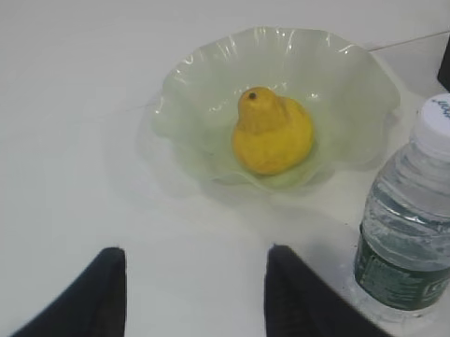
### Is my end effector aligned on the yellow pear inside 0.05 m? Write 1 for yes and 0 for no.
0

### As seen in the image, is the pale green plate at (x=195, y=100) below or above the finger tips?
above

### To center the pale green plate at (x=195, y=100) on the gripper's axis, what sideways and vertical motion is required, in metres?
right by 0.005 m / down by 0.043 m

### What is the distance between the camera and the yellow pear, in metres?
~0.391 m

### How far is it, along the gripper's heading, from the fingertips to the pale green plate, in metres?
~0.371 m

